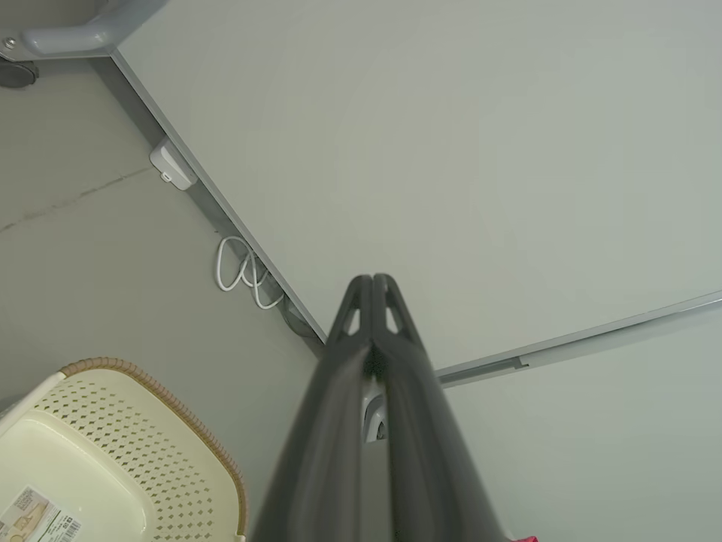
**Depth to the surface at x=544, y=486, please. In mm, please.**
About 1145 millimeters from the camera.

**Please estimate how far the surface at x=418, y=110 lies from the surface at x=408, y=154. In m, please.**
I'd say 0.079 meters.

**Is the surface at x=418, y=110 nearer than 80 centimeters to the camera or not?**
yes

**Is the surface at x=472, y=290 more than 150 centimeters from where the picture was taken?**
no

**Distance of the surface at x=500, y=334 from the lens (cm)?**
85.9 centimeters, roughly.

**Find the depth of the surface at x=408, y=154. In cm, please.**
Roughly 66.6 centimeters from the viewpoint.

